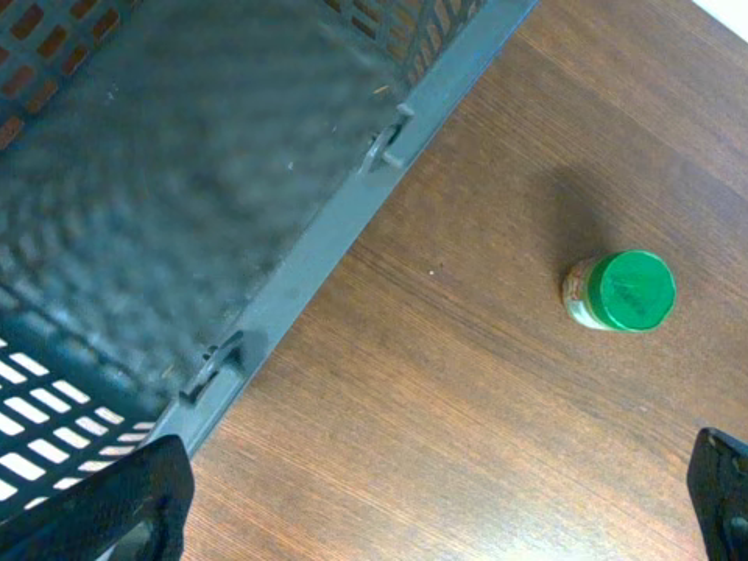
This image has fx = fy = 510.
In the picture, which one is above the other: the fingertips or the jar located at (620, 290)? the jar located at (620, 290)
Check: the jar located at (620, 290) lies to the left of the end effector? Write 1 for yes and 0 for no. 0
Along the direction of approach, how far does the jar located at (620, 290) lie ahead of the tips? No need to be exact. ~11 in
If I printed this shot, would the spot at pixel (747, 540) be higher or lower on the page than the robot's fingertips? lower
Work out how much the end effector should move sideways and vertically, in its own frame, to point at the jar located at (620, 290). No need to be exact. right 6 in, down 4 in
